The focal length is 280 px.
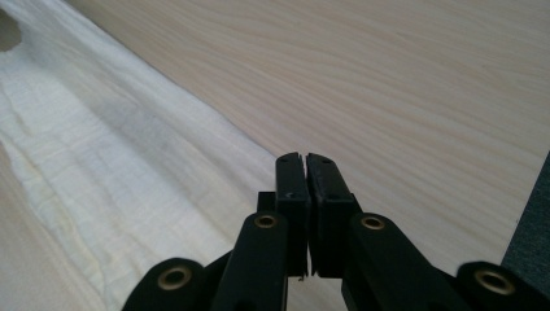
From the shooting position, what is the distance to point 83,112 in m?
0.212

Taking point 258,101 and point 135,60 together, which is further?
point 135,60

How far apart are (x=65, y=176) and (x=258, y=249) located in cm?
18.1

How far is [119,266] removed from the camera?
0.498 feet

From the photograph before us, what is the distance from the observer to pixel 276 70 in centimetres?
22.5

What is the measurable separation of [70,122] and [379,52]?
0.246 meters

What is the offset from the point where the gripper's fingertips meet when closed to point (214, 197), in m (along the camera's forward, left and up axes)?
(0.058, 0.045, -0.017)

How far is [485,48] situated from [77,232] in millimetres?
325

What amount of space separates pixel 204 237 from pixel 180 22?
0.209 metres

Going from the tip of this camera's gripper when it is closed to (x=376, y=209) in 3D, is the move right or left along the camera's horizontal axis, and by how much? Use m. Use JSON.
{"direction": "right", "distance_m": 0.050}

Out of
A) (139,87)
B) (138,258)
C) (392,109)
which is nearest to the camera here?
(138,258)

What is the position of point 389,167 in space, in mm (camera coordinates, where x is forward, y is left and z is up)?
(175, -72, -7)

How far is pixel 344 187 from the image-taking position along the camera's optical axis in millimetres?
81

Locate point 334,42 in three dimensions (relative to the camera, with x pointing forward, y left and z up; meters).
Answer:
(0.239, -0.051, 0.098)

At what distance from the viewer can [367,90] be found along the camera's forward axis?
0.210 m

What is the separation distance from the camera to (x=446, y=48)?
0.230 meters

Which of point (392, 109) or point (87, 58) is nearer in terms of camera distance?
point (392, 109)

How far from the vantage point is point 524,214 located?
0.156m

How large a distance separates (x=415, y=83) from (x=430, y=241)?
0.120 metres

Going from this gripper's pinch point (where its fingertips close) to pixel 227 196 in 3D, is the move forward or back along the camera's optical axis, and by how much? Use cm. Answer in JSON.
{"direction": "forward", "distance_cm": 5.8}

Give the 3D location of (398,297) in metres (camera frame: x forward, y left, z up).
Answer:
(0.048, -0.022, -0.025)

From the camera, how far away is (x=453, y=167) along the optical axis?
173 mm

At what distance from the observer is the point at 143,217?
166 millimetres

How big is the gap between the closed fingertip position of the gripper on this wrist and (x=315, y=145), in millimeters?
78

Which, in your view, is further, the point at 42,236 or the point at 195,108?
the point at 195,108

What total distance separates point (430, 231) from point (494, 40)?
0.612 ft

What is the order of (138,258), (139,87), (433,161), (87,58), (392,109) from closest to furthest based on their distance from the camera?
(138,258), (433,161), (392,109), (139,87), (87,58)
